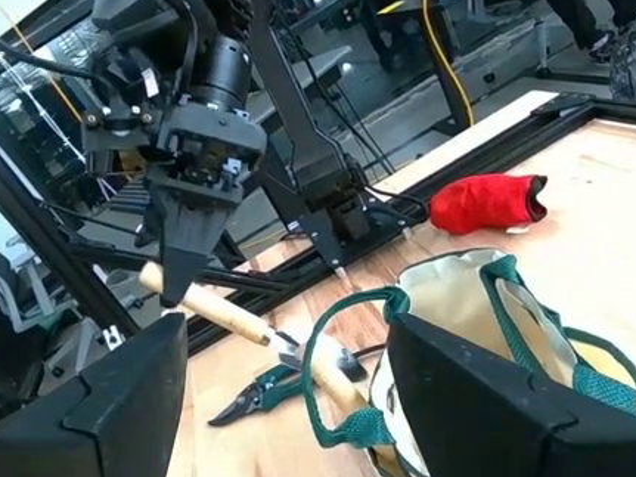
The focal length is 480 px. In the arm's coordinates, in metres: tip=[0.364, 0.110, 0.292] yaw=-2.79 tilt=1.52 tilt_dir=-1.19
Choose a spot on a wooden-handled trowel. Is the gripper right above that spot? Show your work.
Wooden-handled trowel: at (219, 315)
Where the gripper would land: below the image
Gap right in the image ≈ -0.088 m
Gap up in the image ≈ 0.184 m
Image right, in the arm's axes = (cos(yaw), sin(yaw)) = (cos(-2.79), sin(-2.79)) = (-0.939, -0.344)
Image up, in the arm's axes = (-sin(yaw), cos(yaw)) = (0.344, -0.939)
Move = gap right × image right + gap up × image up = -0.088 × (-0.939, -0.344) + 0.184 × (0.344, -0.939) = (0.146, -0.143) m
New position = tip + move = (0.364, 0.110) + (0.146, -0.143) = (0.510, -0.033) m
Length of the move = √(0.146² + (-0.143)²) = 0.204 m
Lined up (within 0.02 m)? 0.204 ≥ 0.02, so no
